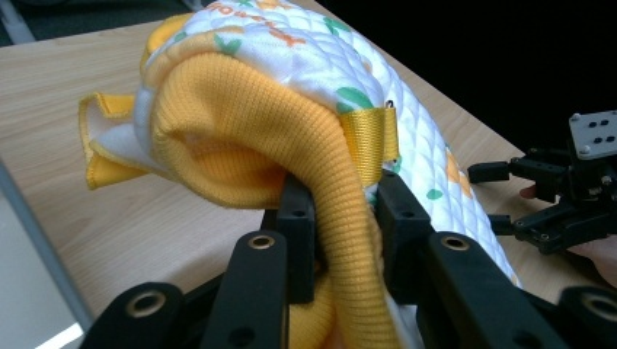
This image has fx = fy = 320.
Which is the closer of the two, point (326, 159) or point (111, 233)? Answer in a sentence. Looking at point (326, 159) and point (111, 233), the camera sits closer to point (326, 159).
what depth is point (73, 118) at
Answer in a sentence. Judging by eye, point (73, 118) is 28.8 centimeters from the camera.
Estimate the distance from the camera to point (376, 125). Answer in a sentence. The distance between the lens and point (376, 125) is 8.8 centimeters.
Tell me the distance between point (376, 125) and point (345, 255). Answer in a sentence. Point (345, 255) lies at a distance from point (376, 125) of about 3.6 centimeters.
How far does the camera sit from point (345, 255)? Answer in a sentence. Point (345, 255) lies at roughly 8.0 centimeters from the camera.
